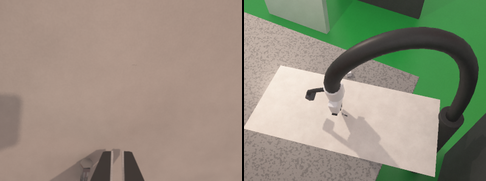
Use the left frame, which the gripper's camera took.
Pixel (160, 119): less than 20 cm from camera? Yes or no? Yes
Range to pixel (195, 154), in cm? 13.9 cm
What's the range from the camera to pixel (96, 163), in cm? 12.3 cm
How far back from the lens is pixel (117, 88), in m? 0.095 m
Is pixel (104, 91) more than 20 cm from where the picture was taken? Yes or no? No
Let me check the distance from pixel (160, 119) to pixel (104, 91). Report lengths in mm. 42 mm
